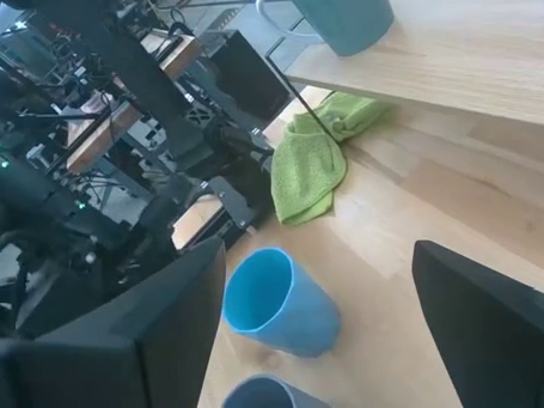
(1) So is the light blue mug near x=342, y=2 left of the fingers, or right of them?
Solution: Right
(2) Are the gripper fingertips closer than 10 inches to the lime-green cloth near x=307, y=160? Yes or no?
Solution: No
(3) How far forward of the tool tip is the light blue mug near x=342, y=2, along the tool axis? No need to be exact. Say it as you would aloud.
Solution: Thirteen inches
